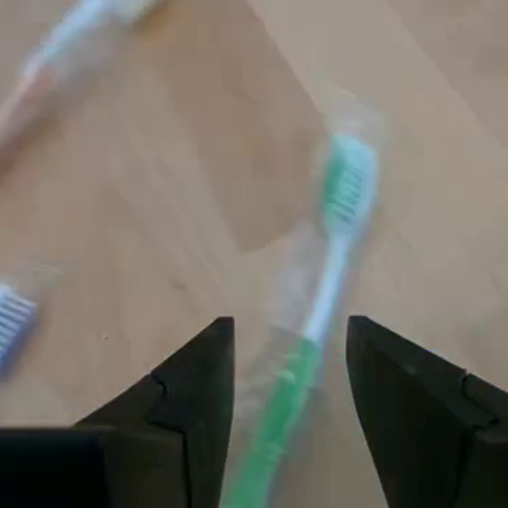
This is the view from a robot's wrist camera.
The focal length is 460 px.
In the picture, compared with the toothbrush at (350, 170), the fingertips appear lower.
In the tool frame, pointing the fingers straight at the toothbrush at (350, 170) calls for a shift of 1.0 inches right and 1.1 inches up.
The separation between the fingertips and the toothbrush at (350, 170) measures 2.8 inches.
